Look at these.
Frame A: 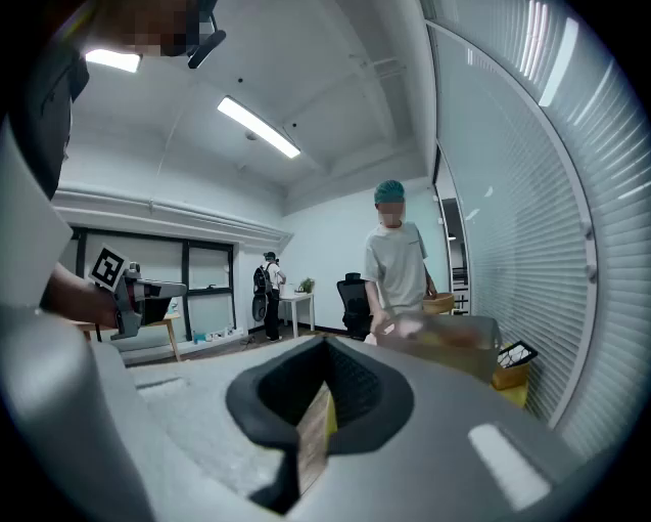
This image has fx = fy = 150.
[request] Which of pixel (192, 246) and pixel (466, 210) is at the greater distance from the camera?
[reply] pixel (192, 246)
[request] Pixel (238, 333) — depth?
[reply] 2.78 m
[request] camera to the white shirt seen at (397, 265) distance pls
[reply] 0.96 m
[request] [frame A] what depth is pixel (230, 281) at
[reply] 2.99 m
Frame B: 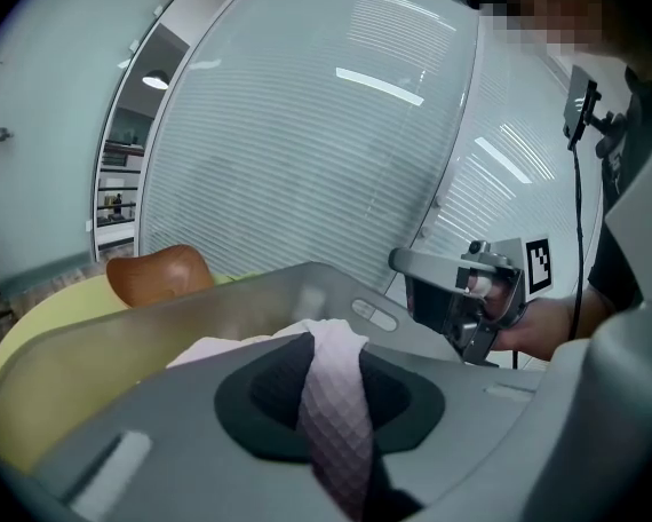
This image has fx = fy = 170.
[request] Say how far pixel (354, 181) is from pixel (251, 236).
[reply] 0.39 m
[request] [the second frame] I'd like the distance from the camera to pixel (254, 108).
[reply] 0.42 m
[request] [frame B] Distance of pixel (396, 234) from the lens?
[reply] 0.52 m
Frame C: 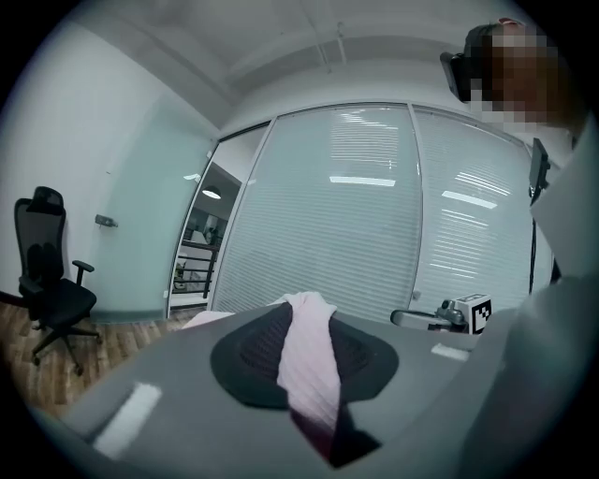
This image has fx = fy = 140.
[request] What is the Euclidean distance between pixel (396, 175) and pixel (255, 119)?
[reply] 1.51 m
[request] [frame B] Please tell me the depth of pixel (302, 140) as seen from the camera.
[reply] 0.45 m
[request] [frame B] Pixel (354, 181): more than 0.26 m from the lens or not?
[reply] yes
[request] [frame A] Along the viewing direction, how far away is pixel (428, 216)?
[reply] 1.98 m
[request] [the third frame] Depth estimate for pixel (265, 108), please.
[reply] 1.25 m
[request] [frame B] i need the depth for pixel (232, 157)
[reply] 0.48 m
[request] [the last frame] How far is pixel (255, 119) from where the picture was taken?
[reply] 1.24 m
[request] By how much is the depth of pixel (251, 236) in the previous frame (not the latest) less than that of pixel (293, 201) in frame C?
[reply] 0.26 m
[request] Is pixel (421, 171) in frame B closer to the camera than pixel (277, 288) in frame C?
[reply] yes
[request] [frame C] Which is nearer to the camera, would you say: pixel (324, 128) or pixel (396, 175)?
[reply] pixel (396, 175)
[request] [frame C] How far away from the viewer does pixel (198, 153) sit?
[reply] 1.36 m
